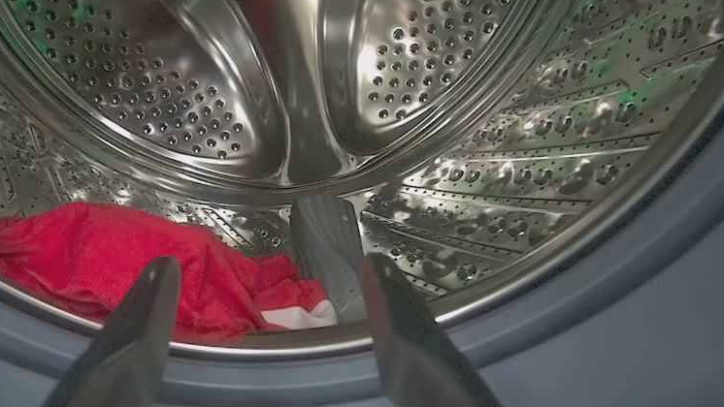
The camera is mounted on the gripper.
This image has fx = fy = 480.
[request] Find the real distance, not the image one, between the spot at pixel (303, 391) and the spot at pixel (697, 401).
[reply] Approx. 131 mm.
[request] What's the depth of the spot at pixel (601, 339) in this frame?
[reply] Approx. 192 mm.
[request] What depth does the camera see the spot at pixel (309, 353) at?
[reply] Approx. 197 mm.
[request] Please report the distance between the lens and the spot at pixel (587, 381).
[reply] Approx. 184 mm.
